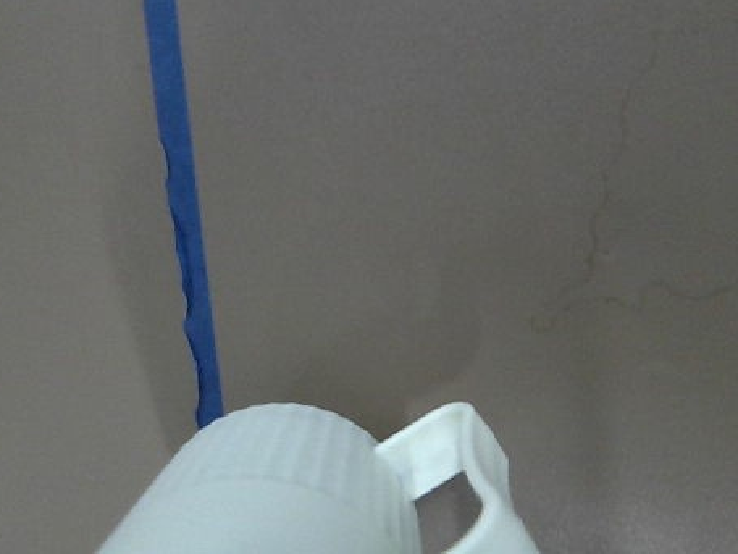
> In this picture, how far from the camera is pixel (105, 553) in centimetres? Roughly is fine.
14cm
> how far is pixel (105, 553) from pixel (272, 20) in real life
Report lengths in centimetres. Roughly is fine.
15cm
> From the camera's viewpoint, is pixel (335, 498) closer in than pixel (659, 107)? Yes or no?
Yes
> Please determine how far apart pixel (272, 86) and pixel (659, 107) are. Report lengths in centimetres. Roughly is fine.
11cm
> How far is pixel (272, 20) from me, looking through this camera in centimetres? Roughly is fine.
21cm
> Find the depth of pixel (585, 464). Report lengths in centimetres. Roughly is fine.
22cm
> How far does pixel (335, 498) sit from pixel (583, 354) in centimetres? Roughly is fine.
10cm
